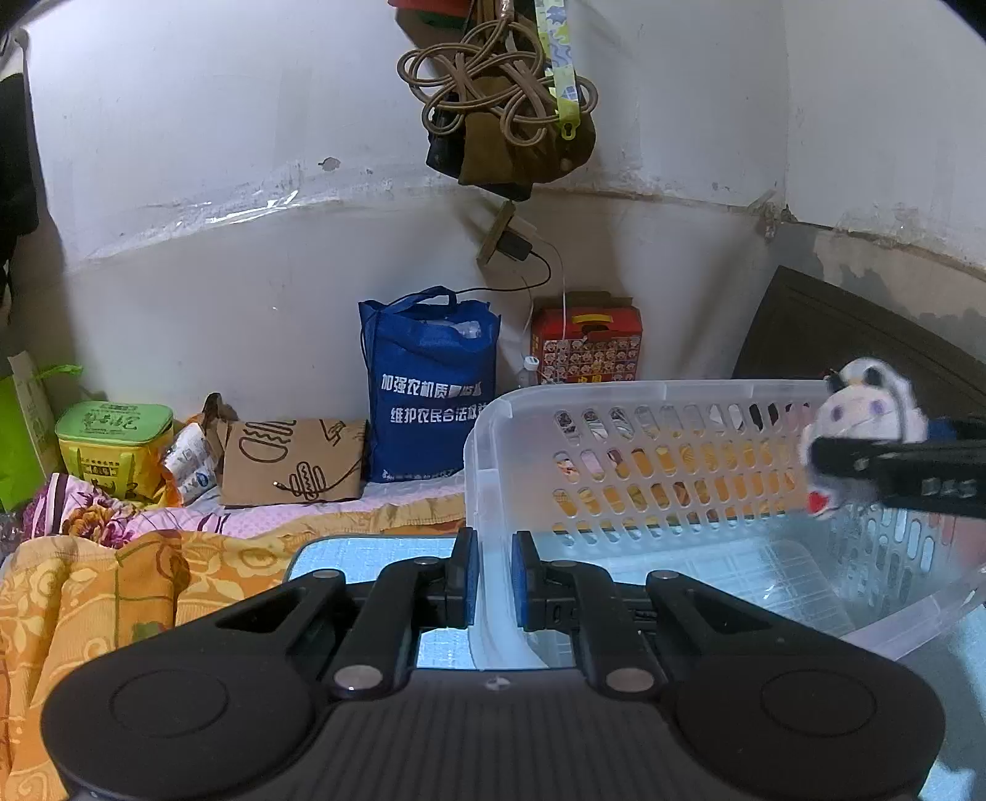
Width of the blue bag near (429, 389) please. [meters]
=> Close to 0.243 meters.
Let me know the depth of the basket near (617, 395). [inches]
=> I'd estimate 9.8 inches.
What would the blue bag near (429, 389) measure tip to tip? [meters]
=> Looks like 0.369 meters.
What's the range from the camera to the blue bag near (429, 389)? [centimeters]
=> The blue bag near (429, 389) sits about 83.4 centimeters away.
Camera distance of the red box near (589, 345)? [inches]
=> Maybe 39.7 inches.
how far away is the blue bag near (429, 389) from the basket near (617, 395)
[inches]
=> Straight line: 24.3 inches.
